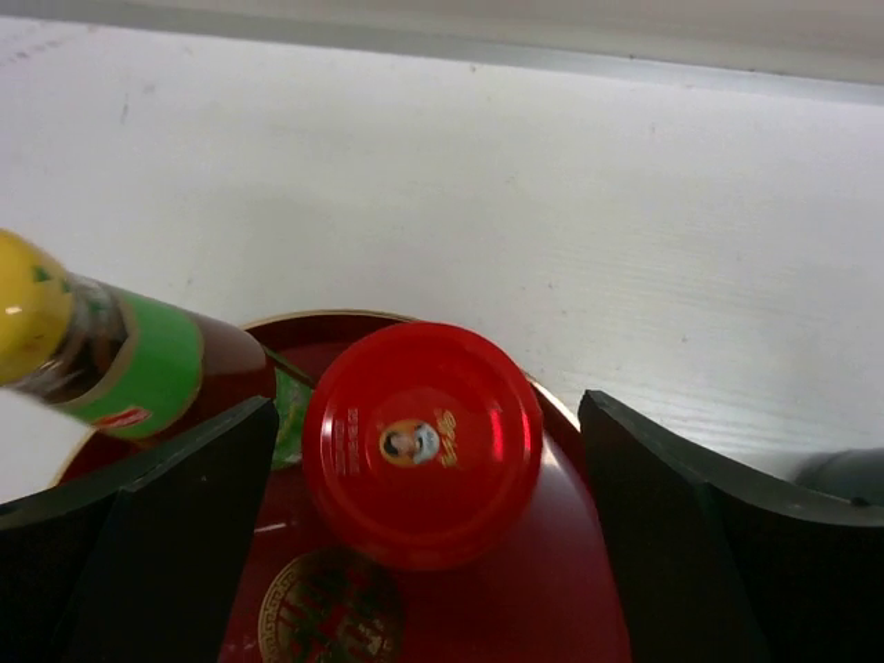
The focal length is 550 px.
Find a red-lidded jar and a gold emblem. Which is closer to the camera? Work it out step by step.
Red-lidded jar: at (424, 421), depth: about 14.5 cm
Gold emblem: at (333, 607), depth: about 25.9 cm
Depths: 14.5 < 25.9
Answer: red-lidded jar
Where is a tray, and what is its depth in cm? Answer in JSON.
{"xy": [539, 600], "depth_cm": 25.4}
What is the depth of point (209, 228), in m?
0.324
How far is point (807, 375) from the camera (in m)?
0.278
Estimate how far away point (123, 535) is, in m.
0.079
